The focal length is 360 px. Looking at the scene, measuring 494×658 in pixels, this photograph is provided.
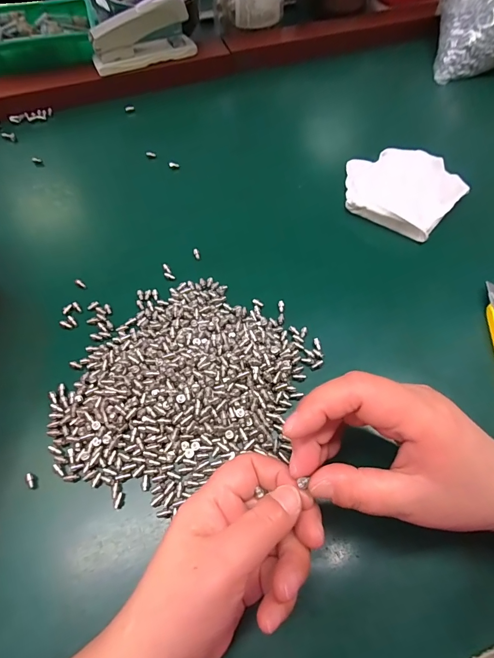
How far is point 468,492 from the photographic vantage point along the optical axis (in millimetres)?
175

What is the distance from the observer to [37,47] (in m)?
0.440

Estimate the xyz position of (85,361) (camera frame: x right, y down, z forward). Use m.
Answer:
(-0.126, 0.026, 0.281)

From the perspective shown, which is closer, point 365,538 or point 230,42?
point 365,538

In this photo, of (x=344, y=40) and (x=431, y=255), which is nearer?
(x=431, y=255)

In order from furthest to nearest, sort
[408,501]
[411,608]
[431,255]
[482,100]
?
1. [482,100]
2. [431,255]
3. [411,608]
4. [408,501]

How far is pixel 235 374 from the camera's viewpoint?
0.262 m

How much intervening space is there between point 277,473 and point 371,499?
1.96 inches

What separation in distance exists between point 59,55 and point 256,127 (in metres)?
0.272

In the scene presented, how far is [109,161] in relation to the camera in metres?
0.421

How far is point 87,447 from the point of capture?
0.816 ft

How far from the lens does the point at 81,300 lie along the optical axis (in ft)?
1.027

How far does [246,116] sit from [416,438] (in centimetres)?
57.3

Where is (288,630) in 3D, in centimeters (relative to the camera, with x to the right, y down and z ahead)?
(2.3, 17.1, 20.0)

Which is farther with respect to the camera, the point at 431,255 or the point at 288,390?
the point at 431,255

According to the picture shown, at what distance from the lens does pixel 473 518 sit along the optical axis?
179 millimetres

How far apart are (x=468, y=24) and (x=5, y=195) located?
1.938 feet

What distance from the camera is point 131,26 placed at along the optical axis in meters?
0.428

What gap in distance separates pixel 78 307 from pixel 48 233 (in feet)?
0.355

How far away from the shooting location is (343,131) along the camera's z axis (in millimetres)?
585

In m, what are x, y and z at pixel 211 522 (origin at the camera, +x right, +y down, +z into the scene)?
(-0.018, 0.099, 0.182)

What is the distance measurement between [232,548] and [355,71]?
26.63 inches

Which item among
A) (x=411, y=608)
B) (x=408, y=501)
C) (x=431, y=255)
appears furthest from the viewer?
(x=431, y=255)
